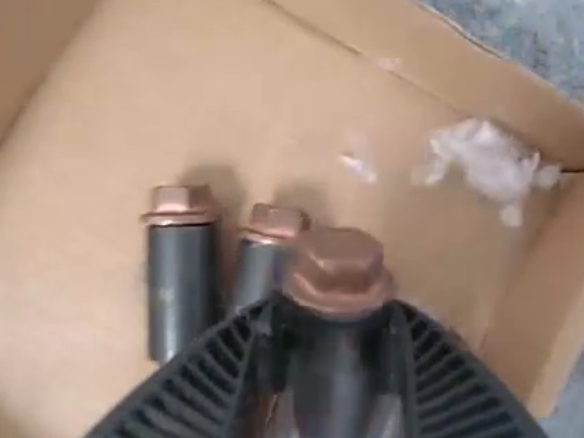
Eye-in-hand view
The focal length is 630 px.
Along the viewing direction, how far away is the cardboard box at (x=559, y=301)?
(A) 13.4 cm
(B) 28.7 cm
(C) 61.6 cm
(D) 6.2 cm
(A)
How far do you reckon the surface at (x=66, y=68) is from the cardboard box at (x=559, y=301)?
(A) 6.8 cm
(B) 30.2 cm
(C) 3.2 cm
(D) 14.3 cm
(D)
Depth estimate for the surface at (x=217, y=358), please.
(A) 6.5 cm
(B) 11.1 cm
(B)
What's the depth to the surface at (x=569, y=398)?
(A) 6.0 cm
(B) 10.0 cm
(C) 16.5 cm
(D) 3.6 cm
(C)
Compute the depth of the surface at (x=66, y=68) in camera coordinates.
(A) 18.1 cm
(B) 25.7 cm
(C) 36.5 cm
(A)
The surface at (x=59, y=66) and the surface at (x=193, y=395): which is further from the camera?
(A) the surface at (x=193, y=395)
(B) the surface at (x=59, y=66)
(B)
